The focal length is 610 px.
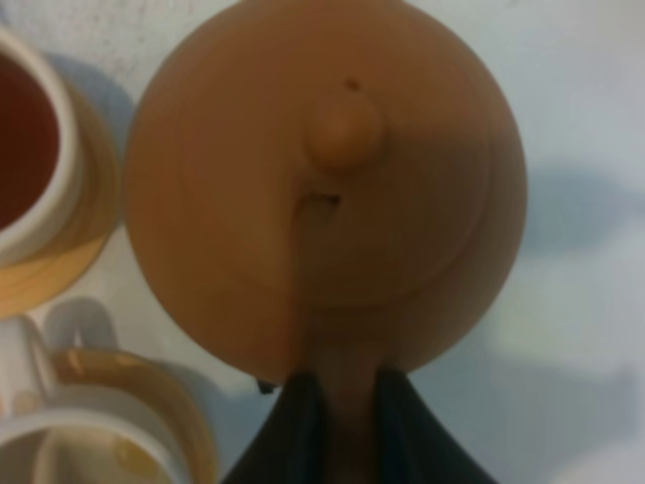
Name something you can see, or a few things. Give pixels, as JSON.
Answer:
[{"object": "lid knob", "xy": [345, 131]}]

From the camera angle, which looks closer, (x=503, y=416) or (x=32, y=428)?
(x=32, y=428)

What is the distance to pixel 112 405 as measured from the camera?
0.140m

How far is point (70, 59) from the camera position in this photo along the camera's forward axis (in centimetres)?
17.2

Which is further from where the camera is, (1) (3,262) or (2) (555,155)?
(2) (555,155)

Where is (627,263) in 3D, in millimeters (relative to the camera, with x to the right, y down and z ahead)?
(116, 8, 237)

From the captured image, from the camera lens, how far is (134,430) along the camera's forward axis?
135mm

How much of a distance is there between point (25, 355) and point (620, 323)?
202mm

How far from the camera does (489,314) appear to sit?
0.705ft

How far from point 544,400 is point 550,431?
1.1 cm

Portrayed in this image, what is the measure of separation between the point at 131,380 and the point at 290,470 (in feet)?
0.303

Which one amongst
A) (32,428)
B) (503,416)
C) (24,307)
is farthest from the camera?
(503,416)

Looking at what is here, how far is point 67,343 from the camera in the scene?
0.166 m

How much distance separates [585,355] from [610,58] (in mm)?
114

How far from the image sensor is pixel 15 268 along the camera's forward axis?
162mm

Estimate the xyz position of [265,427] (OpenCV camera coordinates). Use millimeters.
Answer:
(-9, 28, 95)

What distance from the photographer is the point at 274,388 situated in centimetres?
18.5

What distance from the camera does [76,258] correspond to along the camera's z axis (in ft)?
0.546
